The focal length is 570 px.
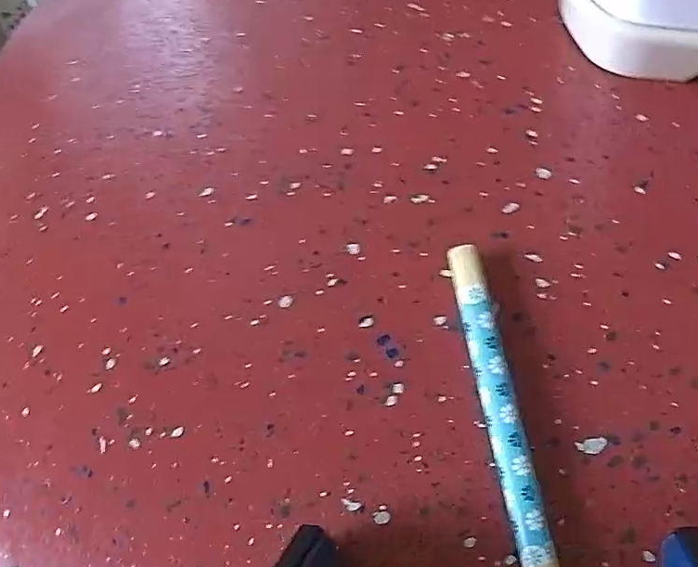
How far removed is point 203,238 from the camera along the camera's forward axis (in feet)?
0.590

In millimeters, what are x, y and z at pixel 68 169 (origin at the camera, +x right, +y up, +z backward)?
(-125, 53, -227)

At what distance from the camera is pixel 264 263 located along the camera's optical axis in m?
0.168

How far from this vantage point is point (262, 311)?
0.159 meters

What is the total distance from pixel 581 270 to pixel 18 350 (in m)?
0.185

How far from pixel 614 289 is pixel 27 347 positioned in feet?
0.615

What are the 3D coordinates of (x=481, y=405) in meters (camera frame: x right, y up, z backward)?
(0.031, -0.029, -0.129)

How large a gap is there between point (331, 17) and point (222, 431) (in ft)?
0.617

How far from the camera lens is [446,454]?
12.5 cm

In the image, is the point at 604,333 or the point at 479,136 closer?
the point at 604,333

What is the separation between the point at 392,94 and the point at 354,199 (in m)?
0.052

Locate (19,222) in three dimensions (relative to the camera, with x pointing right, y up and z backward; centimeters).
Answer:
(-14.4, 3.2, -21.8)

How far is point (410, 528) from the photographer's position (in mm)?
117

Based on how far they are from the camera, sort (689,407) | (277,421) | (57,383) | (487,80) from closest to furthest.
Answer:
(689,407) < (277,421) < (57,383) < (487,80)

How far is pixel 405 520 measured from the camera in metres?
0.118

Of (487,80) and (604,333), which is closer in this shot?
(604,333)

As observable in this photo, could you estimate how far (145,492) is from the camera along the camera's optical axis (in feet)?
0.452

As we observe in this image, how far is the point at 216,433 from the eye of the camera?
0.464ft

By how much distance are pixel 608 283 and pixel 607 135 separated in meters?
0.060

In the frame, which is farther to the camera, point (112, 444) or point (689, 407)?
point (112, 444)

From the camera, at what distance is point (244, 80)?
8.94 inches

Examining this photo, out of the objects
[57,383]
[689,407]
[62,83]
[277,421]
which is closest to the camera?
[689,407]

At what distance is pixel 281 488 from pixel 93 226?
12.8 centimetres
